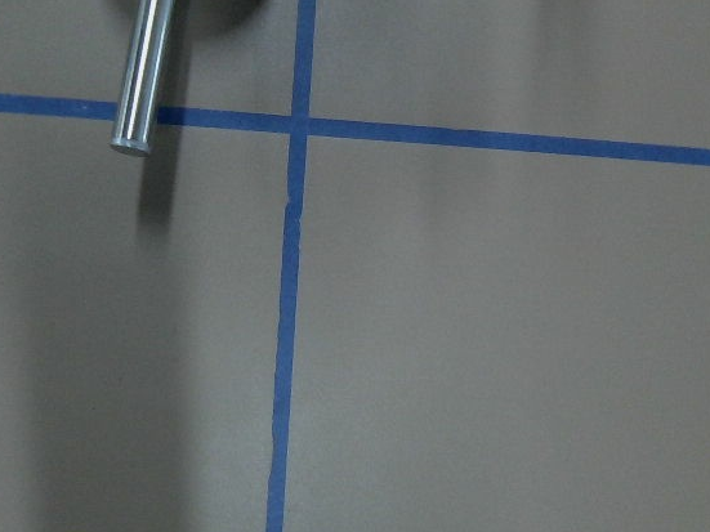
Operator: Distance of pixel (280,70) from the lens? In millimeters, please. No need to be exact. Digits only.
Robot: 335
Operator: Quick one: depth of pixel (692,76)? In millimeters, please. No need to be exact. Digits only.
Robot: 362
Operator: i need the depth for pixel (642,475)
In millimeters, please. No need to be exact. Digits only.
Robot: 371
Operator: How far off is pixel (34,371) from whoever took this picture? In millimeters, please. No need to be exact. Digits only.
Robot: 327
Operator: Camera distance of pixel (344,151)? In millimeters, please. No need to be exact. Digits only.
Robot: 341
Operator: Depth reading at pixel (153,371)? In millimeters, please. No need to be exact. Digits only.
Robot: 335
